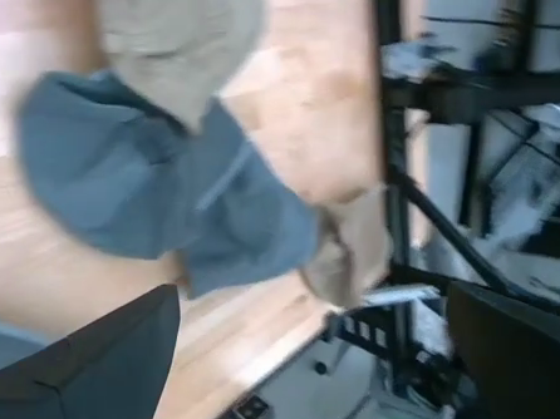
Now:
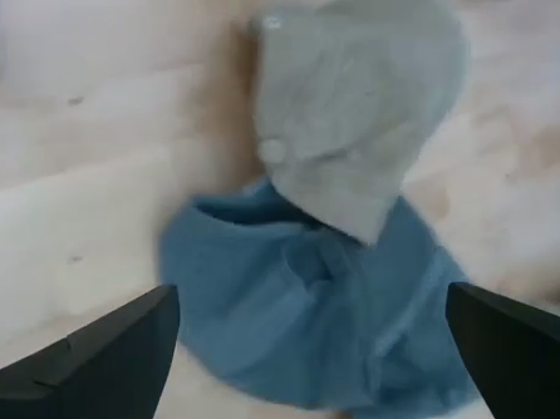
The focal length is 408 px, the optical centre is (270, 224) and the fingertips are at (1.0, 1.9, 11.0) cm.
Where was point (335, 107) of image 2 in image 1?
[164, 15]
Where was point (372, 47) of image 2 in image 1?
out of view
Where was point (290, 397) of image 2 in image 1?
[136, 250]
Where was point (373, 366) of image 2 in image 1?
[195, 217]
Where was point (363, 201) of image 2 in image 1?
[186, 90]
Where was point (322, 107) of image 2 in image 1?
[153, 12]
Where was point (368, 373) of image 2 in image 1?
[190, 220]
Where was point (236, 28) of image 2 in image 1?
out of view
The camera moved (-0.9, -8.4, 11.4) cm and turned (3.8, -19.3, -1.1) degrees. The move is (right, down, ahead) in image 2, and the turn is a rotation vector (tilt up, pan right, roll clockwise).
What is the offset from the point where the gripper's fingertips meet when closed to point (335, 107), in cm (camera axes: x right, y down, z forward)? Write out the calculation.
Same point in image 1: (164, 15)
Lens distortion: small
With the camera's turn undone = (164, 15) rotated by (-3.8, 19.3, 1.1) degrees = (308, 53)
Shift in y = 53 - 107 = -54 px
Pixels from centre = 53 - 224 = -171 px
Depth = (focal length * move down - pixels from centre * move ahead) / shift = (408 * (-8.4) - (-171) * 11.4) / (-54) = (-3427.2 - (-1949.4)) / (-54) = -1477.8 / (-54) = 27.4 cm
Right of the camera = (x - centre x) * depth / focal length = (335 - 270) * 27.4 / 408 = 4.4 cm
Down from the camera = (y - centre y) * depth / focal length = (107 - 224) * 27.4 / 408 = -7.9 cm
Offset = (right, down, depth) - fingertips = (4.4, -7.9, 27.4) - (1.0, 1.9, 11.0) = (3.4, -9.8, 16.4) cm
Would closing now pinch that exact spot? no
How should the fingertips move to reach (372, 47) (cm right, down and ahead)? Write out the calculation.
Same point in image 1: out of view, so can't triangulate
Depth by eye ~ 27.0 cm
Right of the camera ~ 6.8 cm
Down from the camera ~ -11.9 cm
Offset = (right, down, depth) - fingertips = (6.8, -11.9, 27.0) - (1.0, 1.9, 11.0) = (5.8, -13.8, 16.0) cm
Would closing now pinch that exact spot? no
